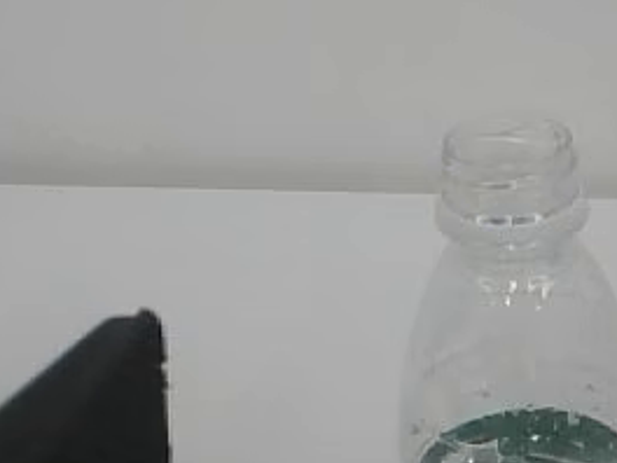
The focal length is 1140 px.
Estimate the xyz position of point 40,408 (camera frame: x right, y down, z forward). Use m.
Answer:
(-0.022, 0.014, 0.101)

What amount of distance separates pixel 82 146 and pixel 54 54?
0.174ft

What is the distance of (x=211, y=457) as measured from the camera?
1.413 ft

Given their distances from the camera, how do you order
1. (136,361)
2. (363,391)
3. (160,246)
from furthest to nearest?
(160,246), (363,391), (136,361)

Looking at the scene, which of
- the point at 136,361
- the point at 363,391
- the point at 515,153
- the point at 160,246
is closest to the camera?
the point at 136,361

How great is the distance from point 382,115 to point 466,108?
0.04 metres

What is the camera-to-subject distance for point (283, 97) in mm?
588

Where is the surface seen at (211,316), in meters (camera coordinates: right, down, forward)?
(-0.041, 0.036, 0.509)

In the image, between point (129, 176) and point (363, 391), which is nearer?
point (363, 391)

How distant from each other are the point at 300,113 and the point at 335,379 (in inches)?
6.95

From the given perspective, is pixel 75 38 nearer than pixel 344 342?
No

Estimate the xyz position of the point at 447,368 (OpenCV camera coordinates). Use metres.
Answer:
(0.030, 0.030, 0.253)

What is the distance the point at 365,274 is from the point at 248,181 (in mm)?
123

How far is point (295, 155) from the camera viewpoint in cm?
60.5

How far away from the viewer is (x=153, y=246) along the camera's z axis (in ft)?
1.87

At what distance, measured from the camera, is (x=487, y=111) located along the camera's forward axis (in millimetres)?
561

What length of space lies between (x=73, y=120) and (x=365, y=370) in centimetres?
24.9

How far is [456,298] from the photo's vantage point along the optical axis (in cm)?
25.1

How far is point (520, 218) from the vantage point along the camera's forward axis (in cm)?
23.3

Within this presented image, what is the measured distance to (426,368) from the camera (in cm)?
25.9

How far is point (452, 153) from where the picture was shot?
9.53 inches

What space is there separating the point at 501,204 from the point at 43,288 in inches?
13.84

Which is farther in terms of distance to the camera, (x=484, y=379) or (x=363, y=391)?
(x=363, y=391)
